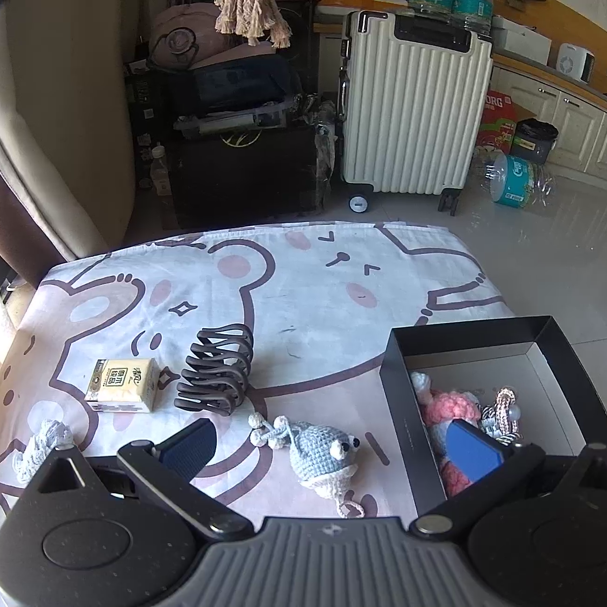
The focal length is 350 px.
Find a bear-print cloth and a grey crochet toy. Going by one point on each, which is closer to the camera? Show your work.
Bear-print cloth: at (320, 293), depth: about 42.8 cm
Grey crochet toy: at (322, 454), depth: about 25.3 cm
Compare the depths: 25.3 < 42.8
Closer to the camera: grey crochet toy
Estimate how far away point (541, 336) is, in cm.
35.2
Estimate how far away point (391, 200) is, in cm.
92.7
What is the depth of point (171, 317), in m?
0.390
